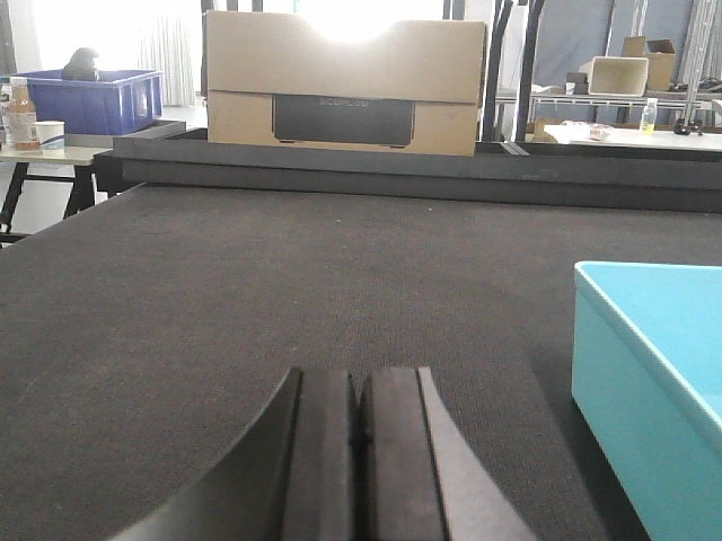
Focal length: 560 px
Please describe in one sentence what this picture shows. The picture shows a gripper over a dark surface with a light blue container at the right, and a large cardboard box, a dark blue crate and various other items in the background.
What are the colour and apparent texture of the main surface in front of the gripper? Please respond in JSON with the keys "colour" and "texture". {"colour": "dark brownish grey", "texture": "matte and mostly plain"}
How far is the raised dark rail at (395, 169) away from the bin at (649, 384), in centimeters? Digits only. 68.4
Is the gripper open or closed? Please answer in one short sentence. The gripper appears to be closed, or very nearly so.
